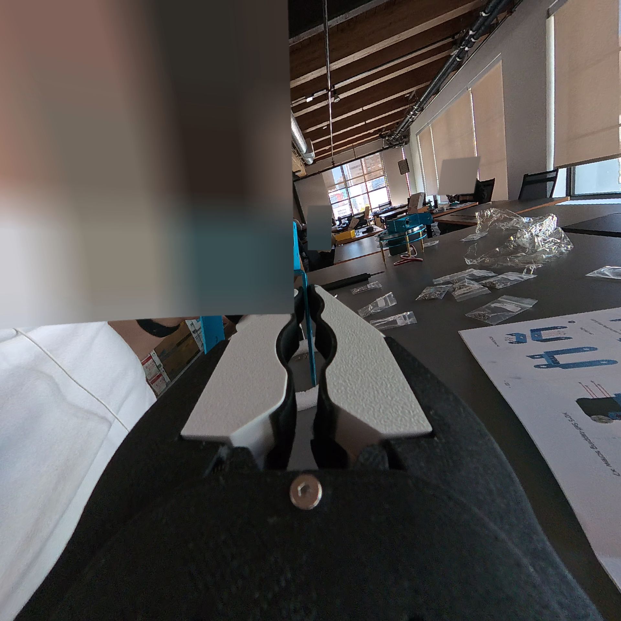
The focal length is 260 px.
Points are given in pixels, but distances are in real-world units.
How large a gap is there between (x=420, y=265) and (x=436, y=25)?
5.123 metres

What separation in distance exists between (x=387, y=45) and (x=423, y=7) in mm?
526

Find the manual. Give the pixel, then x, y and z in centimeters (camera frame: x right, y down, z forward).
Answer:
[554, 369], at (18.4, 4.5, 19.7)

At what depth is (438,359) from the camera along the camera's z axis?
258mm

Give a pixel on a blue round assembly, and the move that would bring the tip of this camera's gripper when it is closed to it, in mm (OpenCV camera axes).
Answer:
(403, 232), offset (218, -169, 452)

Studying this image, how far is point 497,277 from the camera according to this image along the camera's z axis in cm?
38.7

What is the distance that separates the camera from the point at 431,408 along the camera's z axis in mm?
70

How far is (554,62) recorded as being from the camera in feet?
11.621

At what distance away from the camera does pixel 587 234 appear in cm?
44.9

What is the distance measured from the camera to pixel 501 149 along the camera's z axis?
16.141ft

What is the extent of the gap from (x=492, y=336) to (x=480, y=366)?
55 millimetres

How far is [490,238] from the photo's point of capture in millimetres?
607

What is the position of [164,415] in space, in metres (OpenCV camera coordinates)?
(-0.039, 0.028, 0.069)

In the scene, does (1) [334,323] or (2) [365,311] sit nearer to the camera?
(1) [334,323]

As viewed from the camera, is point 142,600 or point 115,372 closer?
point 142,600

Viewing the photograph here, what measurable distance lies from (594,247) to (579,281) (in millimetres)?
139

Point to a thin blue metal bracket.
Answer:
[310, 339]

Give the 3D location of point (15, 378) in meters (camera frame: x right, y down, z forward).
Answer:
(-0.203, 0.046, 0.179)

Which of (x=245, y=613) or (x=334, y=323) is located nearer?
(x=245, y=613)

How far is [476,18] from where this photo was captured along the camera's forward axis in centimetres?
349.3
